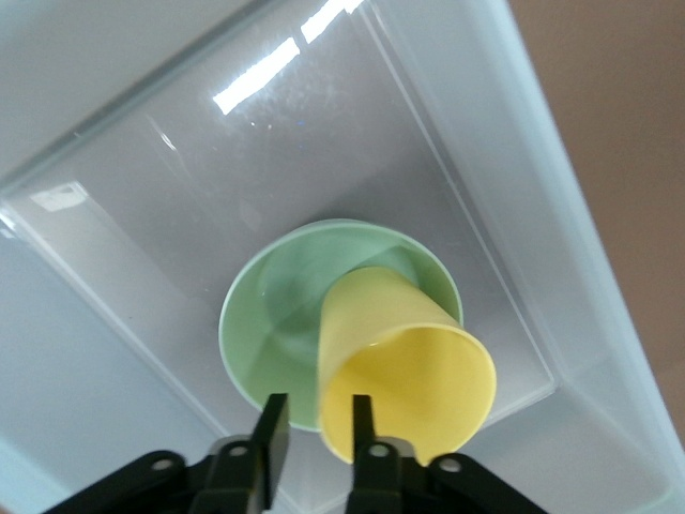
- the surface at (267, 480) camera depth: 0.13 metres
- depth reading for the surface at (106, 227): 0.22 metres
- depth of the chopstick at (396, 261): not visible
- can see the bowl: yes
